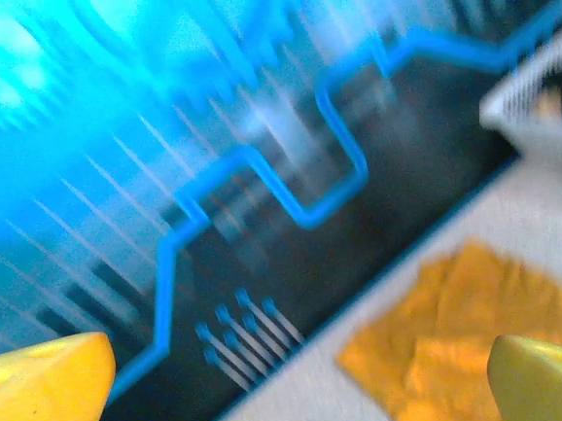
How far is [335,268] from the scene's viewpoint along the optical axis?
57.4cm

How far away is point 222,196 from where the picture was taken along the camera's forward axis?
1.621ft

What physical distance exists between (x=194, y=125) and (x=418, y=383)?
39.0 centimetres

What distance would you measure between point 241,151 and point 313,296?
0.246m

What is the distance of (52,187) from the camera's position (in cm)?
43.5

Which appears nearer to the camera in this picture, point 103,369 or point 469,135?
point 103,369

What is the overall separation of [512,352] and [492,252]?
463 millimetres

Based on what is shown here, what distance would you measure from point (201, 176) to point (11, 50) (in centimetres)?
22.9

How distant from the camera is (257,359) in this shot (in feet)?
1.884

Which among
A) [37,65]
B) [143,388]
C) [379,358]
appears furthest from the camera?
[143,388]

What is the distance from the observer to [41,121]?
0.414 metres

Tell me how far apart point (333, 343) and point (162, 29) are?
46.0 centimetres

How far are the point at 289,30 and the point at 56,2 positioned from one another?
0.248 meters

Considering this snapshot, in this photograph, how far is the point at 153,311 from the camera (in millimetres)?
508

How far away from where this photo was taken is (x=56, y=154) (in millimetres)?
427

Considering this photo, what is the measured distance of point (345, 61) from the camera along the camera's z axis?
0.493m

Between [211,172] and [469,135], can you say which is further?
[469,135]

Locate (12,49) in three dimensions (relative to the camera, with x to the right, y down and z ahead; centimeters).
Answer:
(-27.2, -16.3, 39.0)

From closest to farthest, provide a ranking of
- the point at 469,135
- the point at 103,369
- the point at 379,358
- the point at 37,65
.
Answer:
the point at 103,369, the point at 37,65, the point at 379,358, the point at 469,135

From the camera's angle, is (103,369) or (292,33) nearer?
(103,369)

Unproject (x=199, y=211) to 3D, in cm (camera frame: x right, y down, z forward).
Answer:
(-10.4, 0.1, 49.1)

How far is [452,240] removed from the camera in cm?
55.0

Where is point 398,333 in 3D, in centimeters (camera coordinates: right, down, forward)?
(14.7, 15.5, 46.7)
